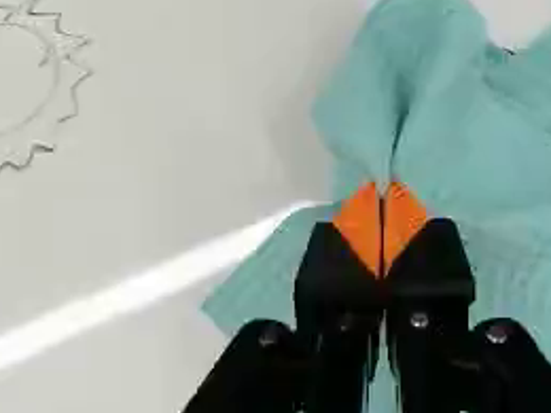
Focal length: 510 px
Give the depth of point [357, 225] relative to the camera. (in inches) Around 5.9 inches.
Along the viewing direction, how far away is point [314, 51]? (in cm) Around 29.3 centimetres.
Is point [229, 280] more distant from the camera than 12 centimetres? Yes.
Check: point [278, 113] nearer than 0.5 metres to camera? Yes.
